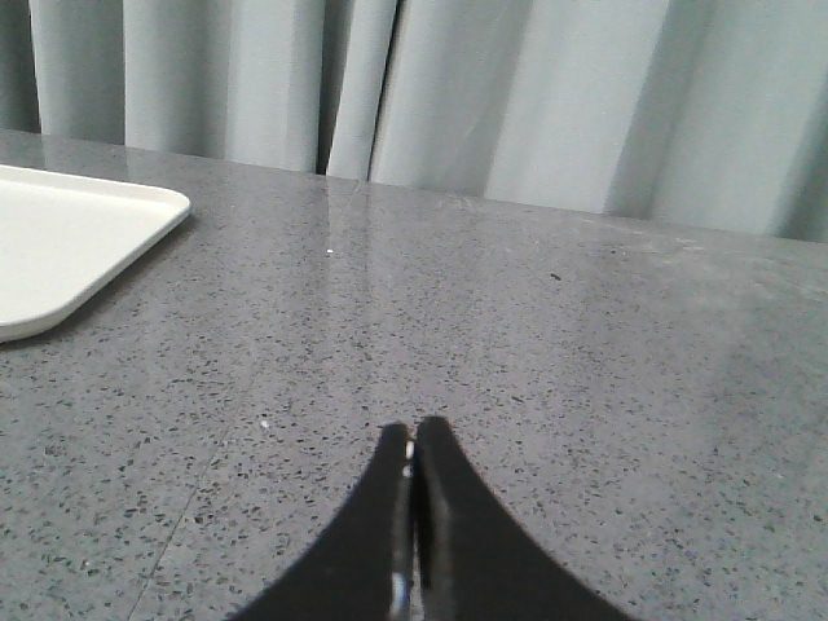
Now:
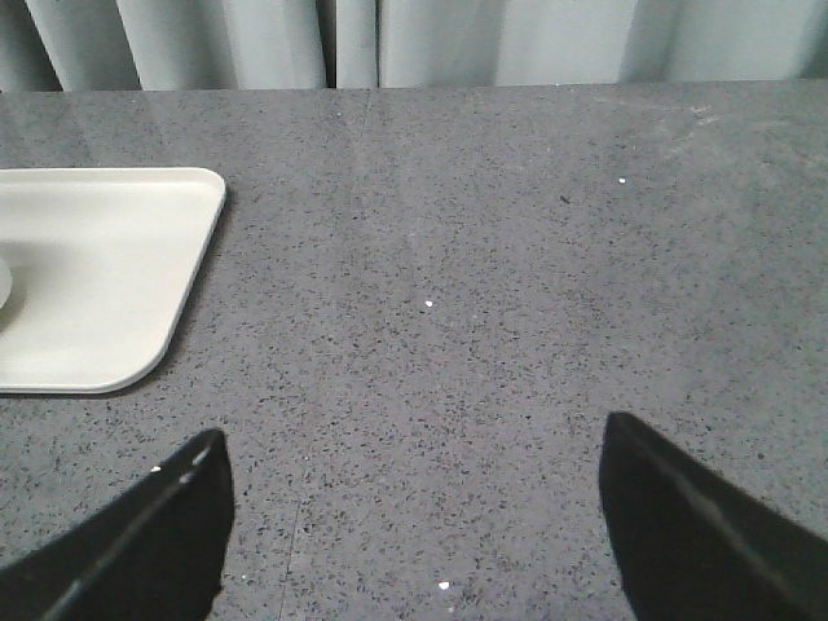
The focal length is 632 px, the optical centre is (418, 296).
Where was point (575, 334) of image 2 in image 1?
[573, 377]
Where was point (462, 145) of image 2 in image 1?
[449, 227]
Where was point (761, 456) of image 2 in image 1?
[817, 518]
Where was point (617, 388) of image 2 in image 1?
[628, 431]
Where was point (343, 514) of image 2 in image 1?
[257, 509]
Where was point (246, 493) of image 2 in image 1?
[122, 468]
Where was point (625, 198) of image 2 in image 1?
[619, 285]
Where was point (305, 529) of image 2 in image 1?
[197, 520]
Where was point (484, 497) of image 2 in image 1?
hidden
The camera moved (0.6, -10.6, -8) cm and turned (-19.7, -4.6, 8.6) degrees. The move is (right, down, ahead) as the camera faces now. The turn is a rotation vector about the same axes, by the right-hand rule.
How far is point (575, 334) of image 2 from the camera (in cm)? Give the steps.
Match in image 1: (573, 377)
Lens distortion: small
Corrected for the turn = (573, 377) rotated by (19.7, 4.6, -8.6) degrees = (626, 127)
Disparity in y = 127 - 334 = -207 px
Pixels from centre = 127 - 296 = -169 px
Depth = (focal length * move down - pixels from centre * move ahead) / disparity = (632 * (-10.6) - (-169) * (-8)) / (-207) = (-6699.2 - 1352) / (-207) = -8051.2 / (-207) = 38.9 cm
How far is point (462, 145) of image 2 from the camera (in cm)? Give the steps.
Match in image 1: (449, 227)
Lens distortion: small
Corrected for the turn = (449, 227) rotated by (19.7, 4.6, -8.6) degrees = (477, -21)
Disparity in y = -21 - 145 = -166 px
Pixels from centre = -21 - 296 = -317 px
Depth = (focal length * move down - pixels from centre * move ahead) / disparity = (632 * (-10.6) - (-317) * (-8)) / (-166) = (-6699.2 - 2536) / (-166) = -9235.2 / (-166) = 55.6 cm
